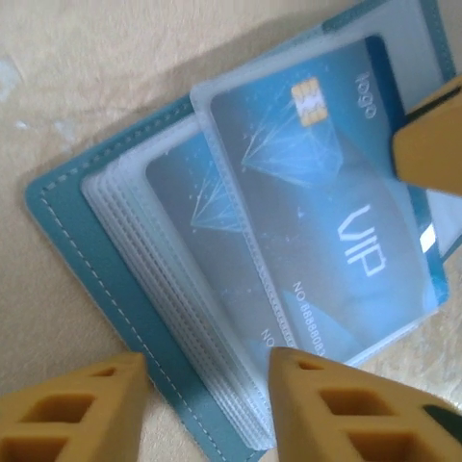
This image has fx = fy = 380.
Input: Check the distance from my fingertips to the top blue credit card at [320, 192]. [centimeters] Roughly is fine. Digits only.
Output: 6
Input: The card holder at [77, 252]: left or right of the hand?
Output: left
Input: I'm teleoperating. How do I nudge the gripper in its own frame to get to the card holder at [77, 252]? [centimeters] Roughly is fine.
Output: left by 3; up by 3; forward by 1
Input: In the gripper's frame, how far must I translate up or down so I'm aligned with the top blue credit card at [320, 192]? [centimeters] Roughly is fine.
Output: up by 3
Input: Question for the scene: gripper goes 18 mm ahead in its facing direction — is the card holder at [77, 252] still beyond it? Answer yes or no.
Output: no
